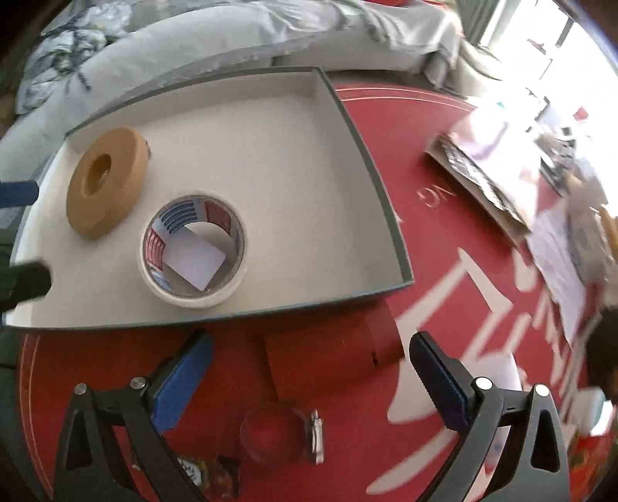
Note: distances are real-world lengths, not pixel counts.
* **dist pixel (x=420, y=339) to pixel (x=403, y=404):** 4.5 centimeters
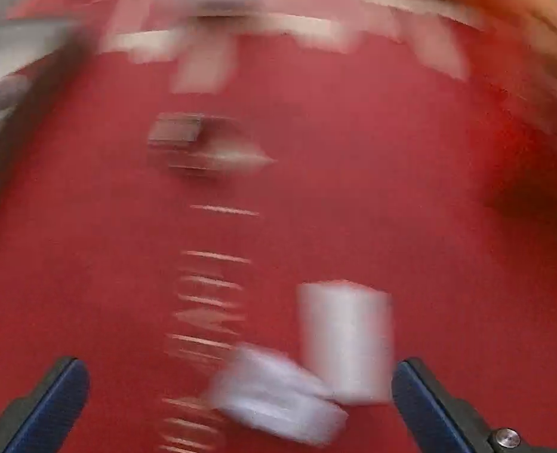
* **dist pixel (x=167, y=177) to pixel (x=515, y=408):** 22.2 centimeters
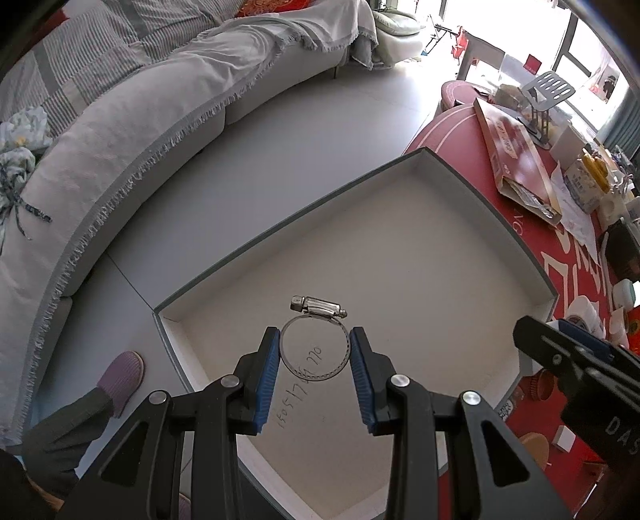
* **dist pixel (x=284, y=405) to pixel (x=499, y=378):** 18.1 centimeters
